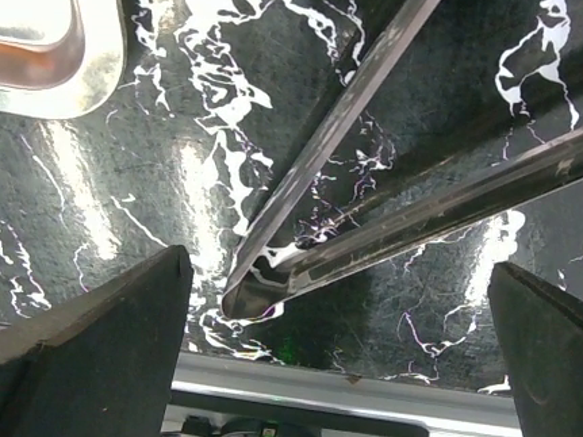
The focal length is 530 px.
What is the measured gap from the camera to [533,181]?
0.529ft

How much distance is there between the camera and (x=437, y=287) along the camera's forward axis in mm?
225

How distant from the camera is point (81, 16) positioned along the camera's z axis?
0.15 metres

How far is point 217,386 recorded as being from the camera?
33.9cm

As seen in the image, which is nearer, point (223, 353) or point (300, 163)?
point (300, 163)

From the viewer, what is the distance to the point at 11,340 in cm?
9.2

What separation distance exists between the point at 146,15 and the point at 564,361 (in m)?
0.14

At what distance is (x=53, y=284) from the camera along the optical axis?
0.28 metres

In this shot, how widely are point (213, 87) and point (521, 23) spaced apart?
9.4 cm

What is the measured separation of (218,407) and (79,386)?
10.42 inches

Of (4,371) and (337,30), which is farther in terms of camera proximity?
(337,30)

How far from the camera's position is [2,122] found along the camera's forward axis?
0.656 feet

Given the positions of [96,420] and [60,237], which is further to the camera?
[60,237]

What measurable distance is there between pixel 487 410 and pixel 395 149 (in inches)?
8.30

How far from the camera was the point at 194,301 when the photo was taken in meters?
0.27

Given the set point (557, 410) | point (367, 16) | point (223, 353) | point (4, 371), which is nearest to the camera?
point (4, 371)

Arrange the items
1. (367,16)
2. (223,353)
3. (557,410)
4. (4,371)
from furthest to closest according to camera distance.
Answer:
1. (223,353)
2. (367,16)
3. (557,410)
4. (4,371)

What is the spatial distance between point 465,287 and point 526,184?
2.81 inches

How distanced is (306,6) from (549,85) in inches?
2.91

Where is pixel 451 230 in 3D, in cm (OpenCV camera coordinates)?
(5.4, 0.4, 17.6)

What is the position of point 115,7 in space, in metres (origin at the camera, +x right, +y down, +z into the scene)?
(-0.047, -0.056, 0.144)

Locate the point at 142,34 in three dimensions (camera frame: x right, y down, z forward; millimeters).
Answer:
(-44, -55, 161)

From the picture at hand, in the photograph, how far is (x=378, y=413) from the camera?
328 millimetres
